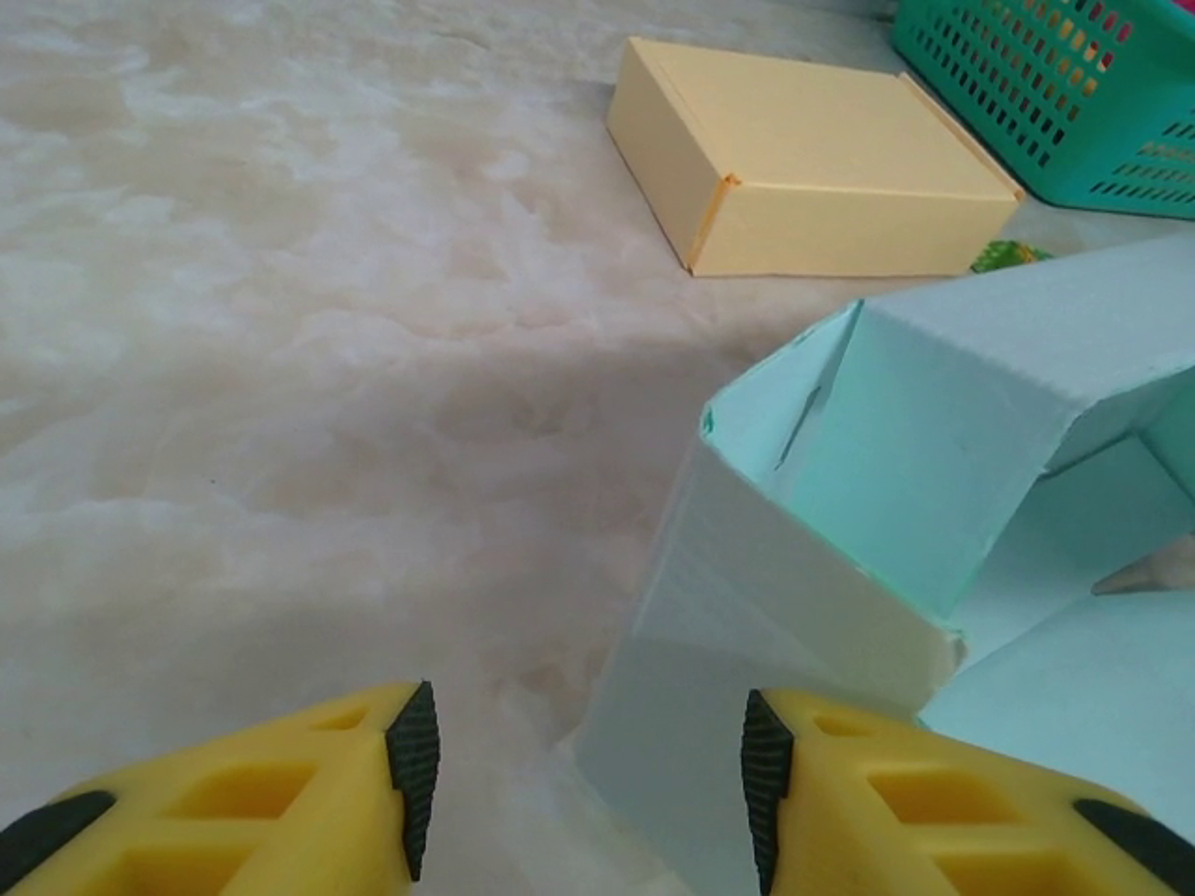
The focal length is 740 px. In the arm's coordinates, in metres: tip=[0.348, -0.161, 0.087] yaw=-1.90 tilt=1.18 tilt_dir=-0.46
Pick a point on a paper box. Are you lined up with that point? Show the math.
Paper box: at (777, 167)
Where the gripper would land, going straight down: (484, 849)
Error right in the image ≈ 0.079 m
Error up in the image ≈ 0.221 m
Image right, in the arm's axes = (cos(yaw), sin(yaw)) = (cos(-1.90), sin(-1.90)) = (-0.323, -0.946)
Image up, in the arm's axes = (-sin(yaw), cos(yaw)) = (0.946, -0.323)
Move = error right × image right + error up × image up = 0.079 × (-0.323, -0.946) + 0.221 × (0.946, -0.323) = (0.184, -0.146) m
Target = tip + move = (0.348, -0.161) + (0.184, -0.146) = (0.532, -0.307) m
Distance to move = √(0.184² + (-0.146)²) = 0.235 m
Lined up (within 0.02 m)? 0.235 ≥ 0.02, so no
